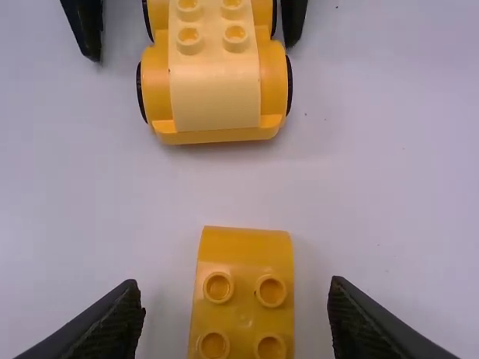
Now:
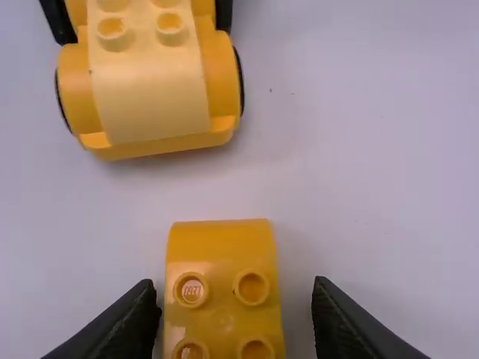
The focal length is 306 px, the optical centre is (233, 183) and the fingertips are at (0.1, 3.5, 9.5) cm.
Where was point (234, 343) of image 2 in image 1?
[252, 338]
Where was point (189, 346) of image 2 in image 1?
[212, 337]
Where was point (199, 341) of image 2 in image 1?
[221, 333]
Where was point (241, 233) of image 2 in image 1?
[265, 242]
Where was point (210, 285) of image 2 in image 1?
[235, 285]
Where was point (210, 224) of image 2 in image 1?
[237, 231]
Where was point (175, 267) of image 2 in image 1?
[206, 266]
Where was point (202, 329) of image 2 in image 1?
[224, 323]
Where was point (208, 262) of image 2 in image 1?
[234, 264]
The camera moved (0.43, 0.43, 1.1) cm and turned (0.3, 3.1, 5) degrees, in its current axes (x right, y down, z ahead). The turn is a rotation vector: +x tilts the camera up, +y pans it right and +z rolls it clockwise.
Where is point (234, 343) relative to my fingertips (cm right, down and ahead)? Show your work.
In image 1: (252, 338)
Lens distortion: small
Corrected for the turn = (252, 338) rotated by (-0.3, -3.1, -5) degrees = (249, 338)
Shift in x = 249 - 234 = 15 px
Pixels from centre = 249 - 233 = 16 px
Depth = (focal length · move right - pixels from centre · move ahead) / shift = (306 · 0.43 - 16 · 1.1) / 15 = (131.58 - 17.6) / 15 = 113.98 / 15 = 7.6 cm
Right of the camera = (x - centre x) · depth / focal length = (234 - 233) · 7.6 / 306 = 0.0 cm
Down from the camera = (y - centre y) · depth / focal length = (343 - 183) · 7.6 / 306 = 4.0 cm
From the fingertips = (right, down, depth) - fingertips = (0.0, 4.0, 7.6) - (0.1, 3.5, 9.5) = (-0.1, 0.5, -1.9) cm
Would closing now pinch that exact spot? yes
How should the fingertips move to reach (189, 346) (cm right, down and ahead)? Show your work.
In image 1: (212, 337)
Lens distortion: small
Corrected for the turn = (212, 337) rotated by (-0.3, -3.1, -5) degrees = (209, 342)
Shift in x = 209 - 189 = 20 px
Pixels from centre = 209 - 233 = -24 px
Depth = (focal length · move right - pixels from centre · move ahead) / shift = (306 · 0.43 - (-24) · 1.1) / 20 = (131.58 - (-26.4)) / 20 = 157.98 / 20 = 7.9 cm
Right of the camera = (x - centre x) · depth / focal length = (189 - 233) · 7.9 / 306 = -1.1 cm
Down from the camera = (y - centre y) · depth / focal length = (346 - 183) · 7.9 / 306 = 4.2 cm
From the fingertips = (right, down, depth) - fingertips = (-1.1, 4.2, 7.9) - (0.1, 3.5, 9.5) = (-1.2, 0.7, -1.6) cm
Would closing now pinch that exact spot? yes
